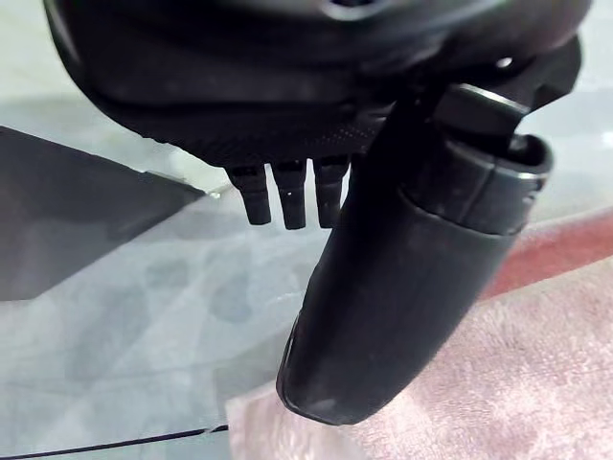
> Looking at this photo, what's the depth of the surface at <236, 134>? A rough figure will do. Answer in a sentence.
The range from the camera to the surface at <236, 134> is 7 cm.
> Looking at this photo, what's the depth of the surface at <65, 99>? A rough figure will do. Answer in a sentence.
The range from the camera to the surface at <65, 99> is 12 cm.
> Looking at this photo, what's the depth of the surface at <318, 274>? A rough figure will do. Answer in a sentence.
The range from the camera to the surface at <318, 274> is 7 cm.
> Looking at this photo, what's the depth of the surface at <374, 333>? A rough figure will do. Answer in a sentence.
The range from the camera to the surface at <374, 333> is 6 cm.
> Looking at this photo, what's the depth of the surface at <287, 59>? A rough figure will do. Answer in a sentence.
The range from the camera to the surface at <287, 59> is 5 cm.
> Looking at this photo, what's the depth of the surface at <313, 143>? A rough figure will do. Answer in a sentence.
The range from the camera to the surface at <313, 143> is 8 cm.
